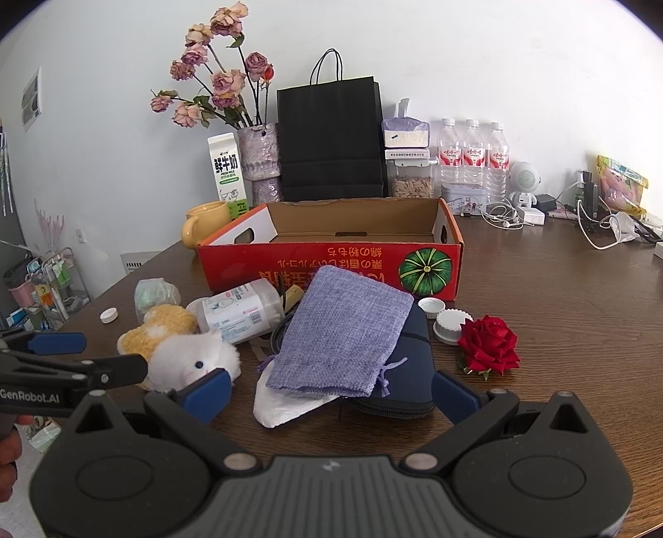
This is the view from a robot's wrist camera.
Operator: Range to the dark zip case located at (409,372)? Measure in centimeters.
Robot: 21.0 cm
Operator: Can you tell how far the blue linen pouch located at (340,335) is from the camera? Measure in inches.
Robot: 9.0 in
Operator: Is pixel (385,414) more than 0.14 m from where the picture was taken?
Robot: Yes
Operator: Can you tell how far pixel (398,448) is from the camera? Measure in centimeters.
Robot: 18.9 cm
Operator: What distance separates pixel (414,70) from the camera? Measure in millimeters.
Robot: 601 mm
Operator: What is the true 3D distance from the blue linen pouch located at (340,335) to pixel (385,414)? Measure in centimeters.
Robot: 6.8 cm
